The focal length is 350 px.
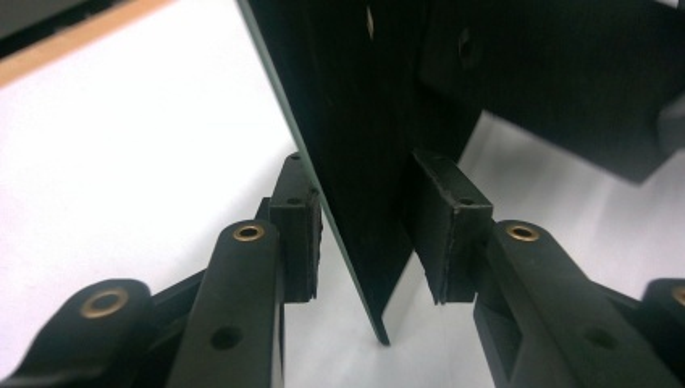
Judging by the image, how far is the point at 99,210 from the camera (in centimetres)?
18.6

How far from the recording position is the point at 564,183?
0.583 ft

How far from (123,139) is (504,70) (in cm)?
21.8

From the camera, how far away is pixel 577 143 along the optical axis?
125mm

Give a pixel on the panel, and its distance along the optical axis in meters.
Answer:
(356, 122), 0.083 meters

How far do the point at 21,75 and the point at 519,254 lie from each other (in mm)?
388

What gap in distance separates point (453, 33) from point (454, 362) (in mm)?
116

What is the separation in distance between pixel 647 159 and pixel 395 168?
0.10 meters

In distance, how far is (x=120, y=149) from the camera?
214 mm

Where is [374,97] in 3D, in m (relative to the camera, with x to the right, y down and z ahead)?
(0.008, -0.024, 0.087)

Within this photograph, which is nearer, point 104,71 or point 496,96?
point 496,96

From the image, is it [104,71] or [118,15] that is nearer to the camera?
[104,71]

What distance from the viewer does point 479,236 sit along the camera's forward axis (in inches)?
3.08

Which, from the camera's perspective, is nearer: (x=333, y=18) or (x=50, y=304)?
(x=333, y=18)

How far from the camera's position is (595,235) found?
0.523 ft

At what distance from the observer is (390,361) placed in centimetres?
13.3

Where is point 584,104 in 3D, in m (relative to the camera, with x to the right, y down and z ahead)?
(0.083, -0.031, 0.119)

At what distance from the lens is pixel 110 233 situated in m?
0.18
